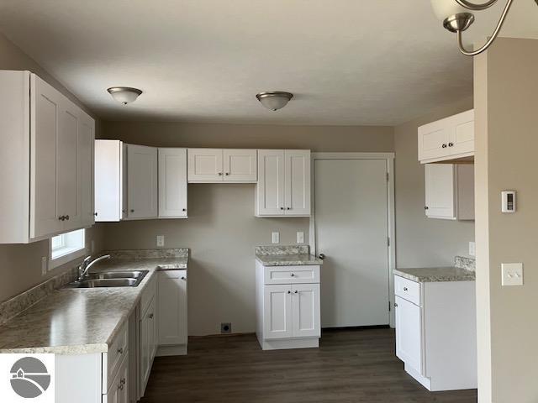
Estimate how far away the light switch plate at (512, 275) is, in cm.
228.7
